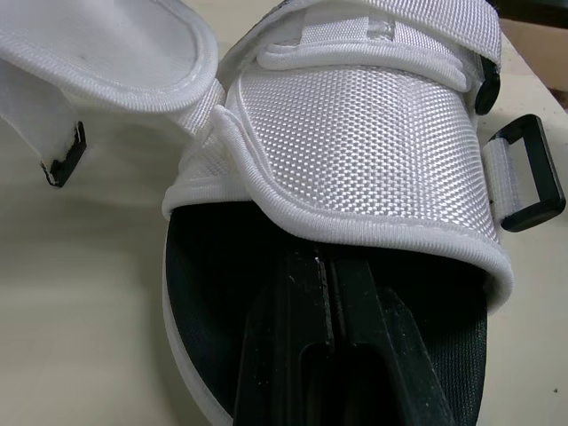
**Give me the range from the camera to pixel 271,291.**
about 6.8 cm

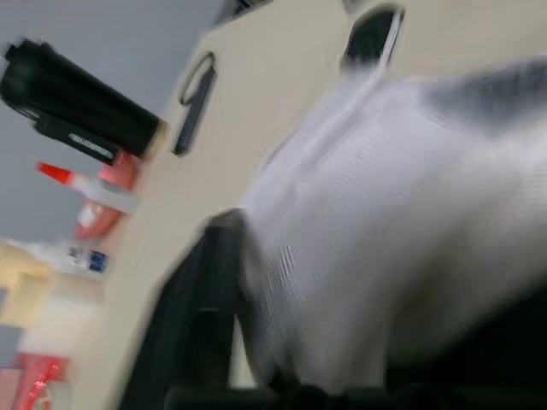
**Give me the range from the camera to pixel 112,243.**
about 47.0 cm

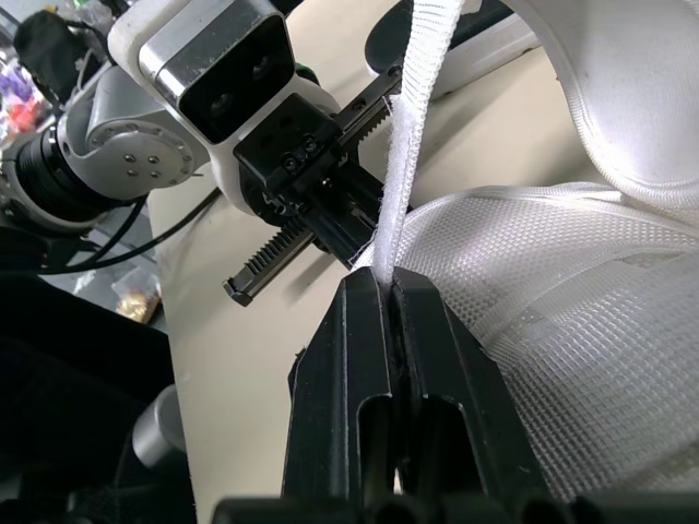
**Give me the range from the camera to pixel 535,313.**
about 9.2 cm

